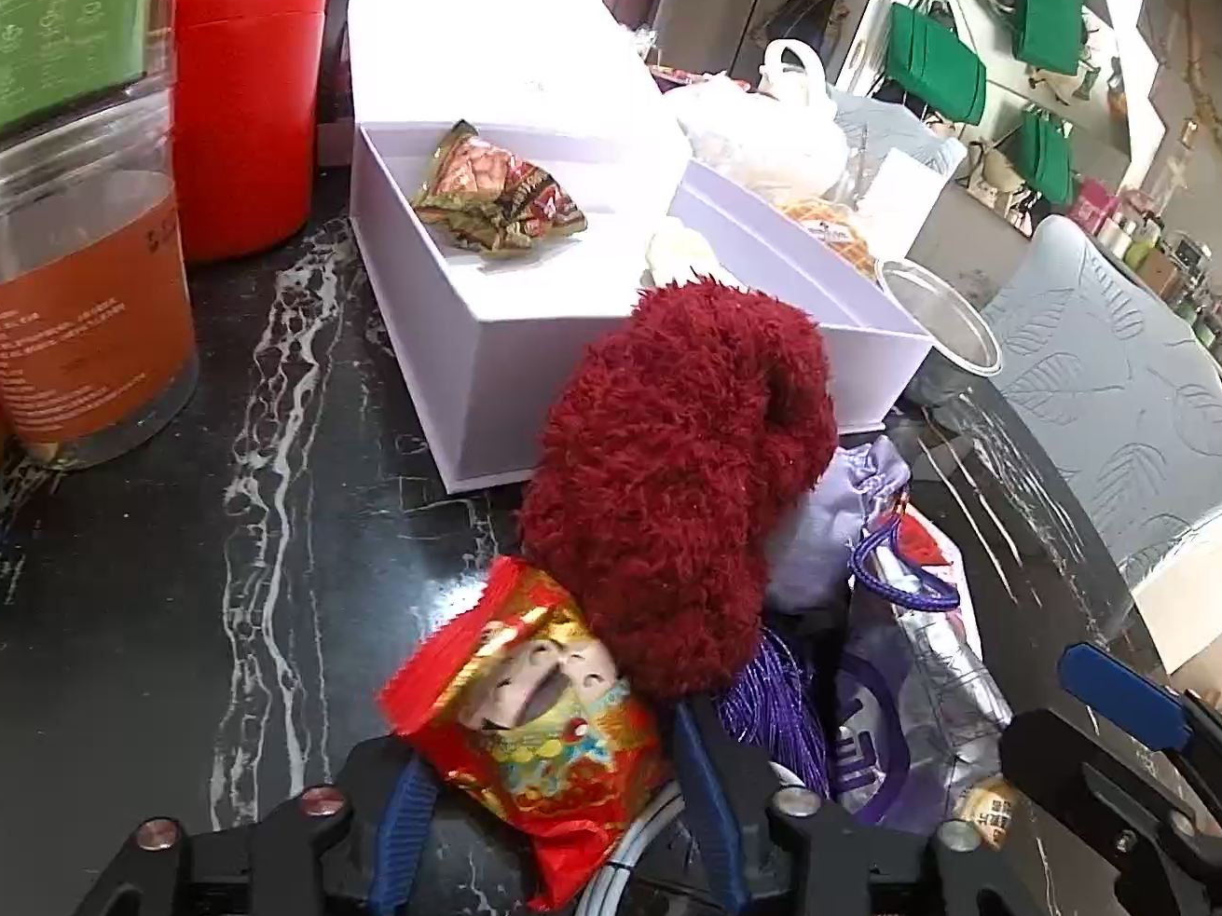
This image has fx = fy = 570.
Question: Going by the photo, to move the red canister at x=257, y=112 to where the red snack packet at x=511, y=701 is, would you go right or left?
1) left
2) right
Answer: 2

Question: Moving the fluffy dark red plush at x=693, y=423 toward the red snack packet at x=511, y=701: up or down, as seen in the picture?
1) down
2) up
Answer: 1

Question: For the red canister at x=257, y=112 to end up at the fluffy dark red plush at x=693, y=423, does it shift right or left?
1) right
2) left
Answer: 1

Question: Against the red canister at x=257, y=112, is the red snack packet at x=511, y=701 nearer to or farther from the camera? Choose closer or farther.
1) farther
2) closer
Answer: 2

Question: Which way, up or down in the image, would the red canister at x=257, y=112 have to slide to end up at the red snack packet at x=511, y=701?
1) up
2) down
Answer: 2

Question: To reach the fluffy dark red plush at x=693, y=423, which is stationary, would the red canister at x=257, y=112 move closer to the camera or farther from the camera?
1) closer
2) farther
Answer: 1

Question: At a 3cm opening, is the fluffy dark red plush at x=693, y=423 narrow enough for the gripper fingers?
1) No
2) Yes
Answer: 1

